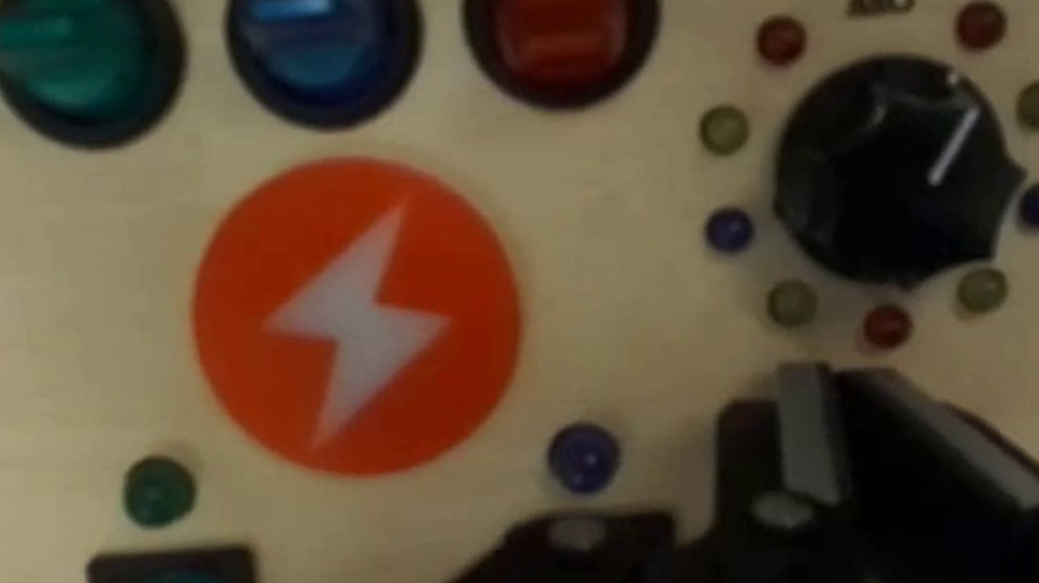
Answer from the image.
Work out how far the wooden switch box seen at (612, 261) is from the red knob seen at (562, 13). about 3.0 cm
Roughly how far is the green knob seen at (82, 49) from the lightning-bolt disc seen at (356, 317) in the actual scene? about 4.4 cm
I'm wondering how far the blue knob seen at (319, 28) is from the black rotary knob seen at (889, 178). about 6.6 cm
how wide is the black rotary knob seen at (889, 178), more than 4 cm? Reply YES or NO. NO
